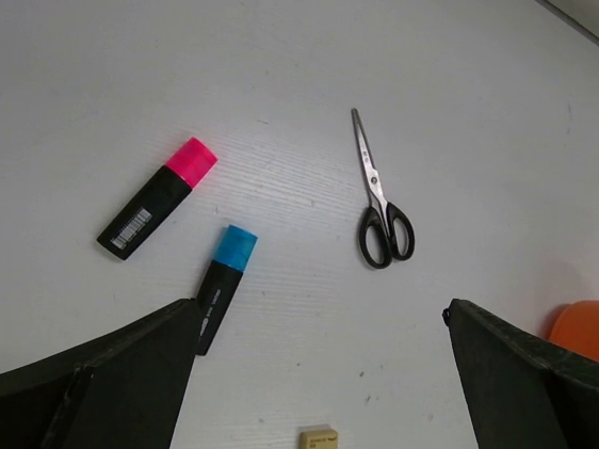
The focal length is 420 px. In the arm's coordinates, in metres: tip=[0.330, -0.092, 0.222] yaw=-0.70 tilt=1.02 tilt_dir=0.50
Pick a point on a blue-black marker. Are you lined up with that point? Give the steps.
Blue-black marker: pixel (228, 263)
Where the gripper would land, going straight down: (203, 291)
Error right in the image ≈ 0.017 m
Error up in the image ≈ 0.021 m
Image right, in the arm's axes = (cos(yaw), sin(yaw)) = (cos(-0.70), sin(-0.70)) = (0.765, -0.644)
Image up, in the arm's axes = (-sin(yaw), cos(yaw)) = (0.644, 0.765)
Move = error right · image right + error up · image up = 0.017 · (0.765, -0.644) + 0.021 · (0.644, 0.765) = (0.027, 0.005) m
New position = tip + move = (0.330, -0.092) + (0.027, 0.005) = (0.357, -0.087) m
Length of the move = √(0.027² + 0.005²) = 0.027 m
Lined up (within 0.02 m)? 0.027 ≥ 0.02, so no
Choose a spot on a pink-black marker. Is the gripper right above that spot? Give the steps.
Pink-black marker: pixel (185, 167)
Where the gripper would land, going straight down: (203, 291)
Error right in the image ≈ -0.015 m
Error up in the image ≈ 0.093 m
Image right, in the arm's axes = (cos(yaw), sin(yaw)) = (cos(-0.70), sin(-0.70)) = (0.765, -0.644)
Image up, in the arm's axes = (-sin(yaw), cos(yaw)) = (0.644, 0.765)
Move = error right · image right + error up · image up = -0.015 · (0.765, -0.644) + 0.093 · (0.644, 0.765) = (0.048, 0.081) m
New position = tip + move = (0.330, -0.092) + (0.048, 0.081) = (0.378, -0.011) m
Length of the move = √(0.048² + 0.081²) = 0.094 m
Lined up (within 0.02 m)? 0.094 ≥ 0.02, so no
